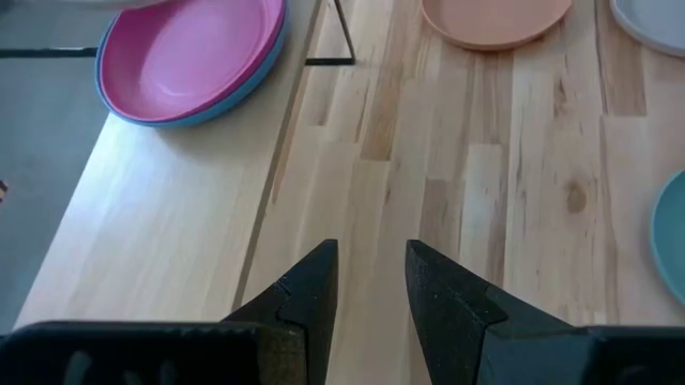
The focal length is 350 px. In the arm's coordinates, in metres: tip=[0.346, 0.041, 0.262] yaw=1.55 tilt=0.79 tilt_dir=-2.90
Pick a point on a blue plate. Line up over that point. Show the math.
Blue plate: pixel (233, 97)
Where the gripper would land: (424, 316)
Error right in the picture ≈ -0.129 m
Error up in the picture ≈ 0.161 m
Picture right, in the arm's axes = (cos(yaw), sin(yaw)) = (cos(1.55), sin(1.55)) = (0.021, 1.000)
Picture up, in the arm's axes = (-sin(yaw), cos(yaw)) = (-1.000, 0.021)
Move = error right × picture right + error up × picture up = -0.129 × (0.021, 1.000) + 0.161 × (-1.000, 0.021) = (-0.164, -0.126) m
New position = tip + move = (0.346, 0.041) + (-0.164, -0.126) = (0.182, -0.085) m
Length of the move = √((-0.164)² + (-0.126)²) = 0.207 m
Lined up already (within 0.02 m)? 0.207 ≥ 0.02, so no
